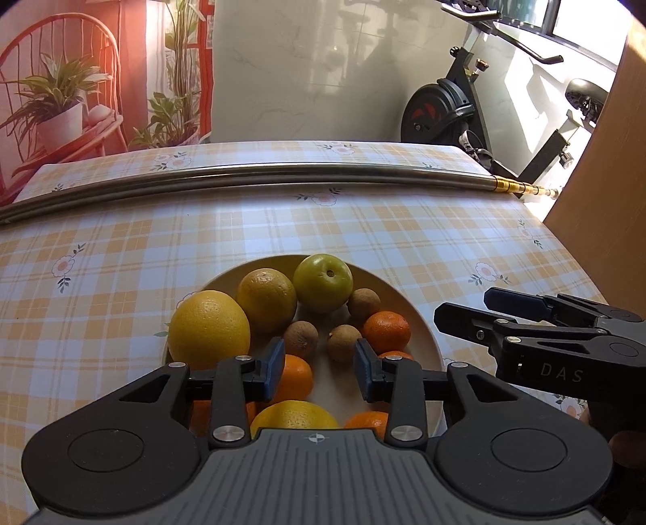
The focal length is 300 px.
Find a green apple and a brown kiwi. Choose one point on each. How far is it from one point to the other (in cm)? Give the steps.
Green apple: pixel (321, 279), depth ≈ 22.1 cm
Brown kiwi: pixel (342, 339), depth ≈ 20.8 cm
Difference across the image ≈ 4.4 cm
Depth difference = 22.1 - 20.8 = 1.3 cm
Distance = √(difference across the image² + depth difference²) = √(4.4² + 1.3²) = 4.6 cm
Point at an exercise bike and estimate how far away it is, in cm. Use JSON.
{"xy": [443, 112], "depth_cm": 106.4}
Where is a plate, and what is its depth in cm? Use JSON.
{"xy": [335, 392], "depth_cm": 20.2}
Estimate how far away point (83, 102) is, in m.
0.475
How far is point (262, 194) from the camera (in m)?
0.359
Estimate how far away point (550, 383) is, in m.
0.099
